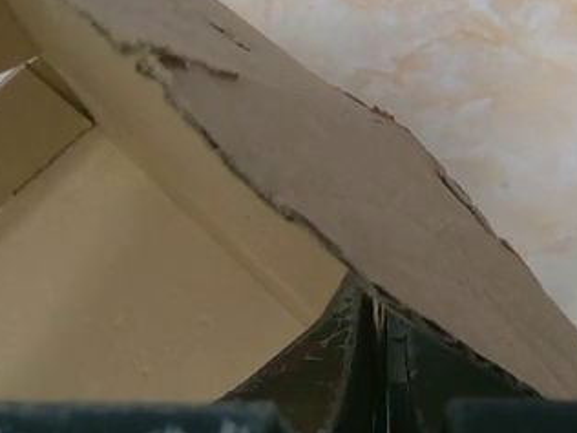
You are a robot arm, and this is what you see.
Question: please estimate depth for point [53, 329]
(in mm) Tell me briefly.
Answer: The estimated depth of point [53, 329] from the camera is 393 mm.

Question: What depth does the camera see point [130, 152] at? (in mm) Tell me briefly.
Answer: Relative to the camera, point [130, 152] sits at a depth of 400 mm.

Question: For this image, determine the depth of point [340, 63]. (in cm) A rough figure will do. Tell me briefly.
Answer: The camera sees point [340, 63] at a depth of 40 cm.

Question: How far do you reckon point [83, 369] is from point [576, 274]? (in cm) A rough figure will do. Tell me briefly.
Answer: The vector from point [83, 369] to point [576, 274] has a length of 25 cm.

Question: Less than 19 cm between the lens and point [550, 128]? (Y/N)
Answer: N

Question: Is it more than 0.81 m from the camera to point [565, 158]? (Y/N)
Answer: N

